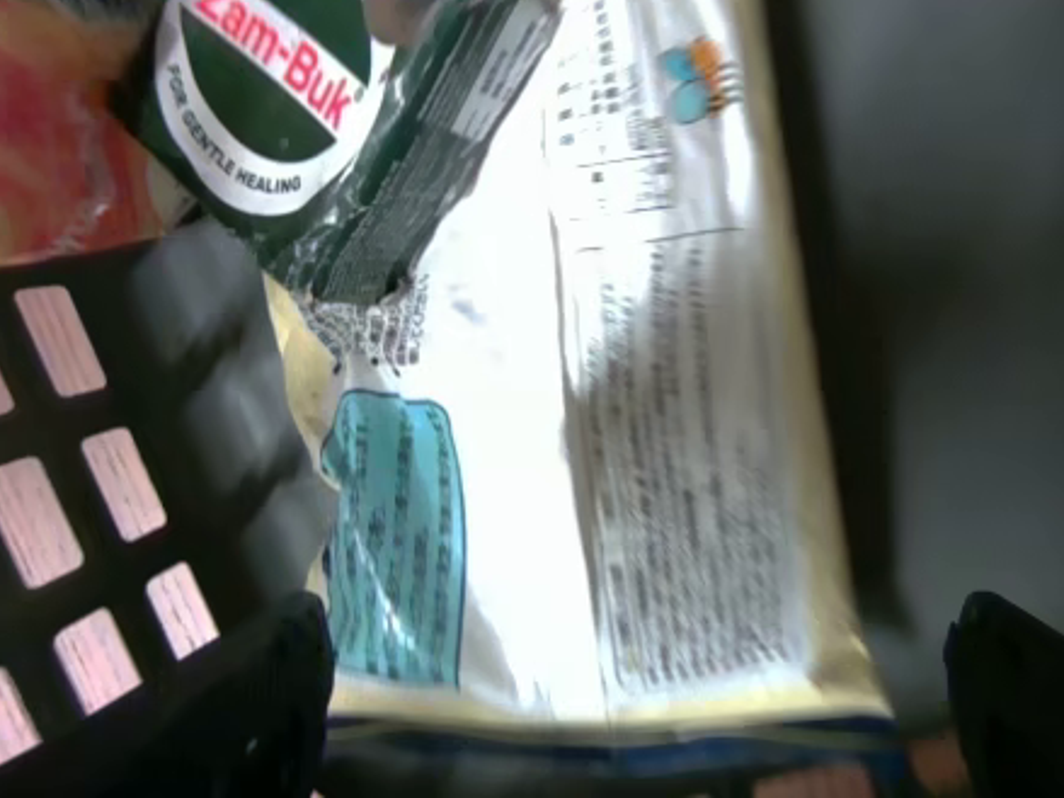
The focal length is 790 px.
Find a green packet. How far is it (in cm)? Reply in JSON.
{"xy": [345, 44], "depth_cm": 12.5}
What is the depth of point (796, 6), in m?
0.17
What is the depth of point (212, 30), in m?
0.14
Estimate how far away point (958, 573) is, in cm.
18.3
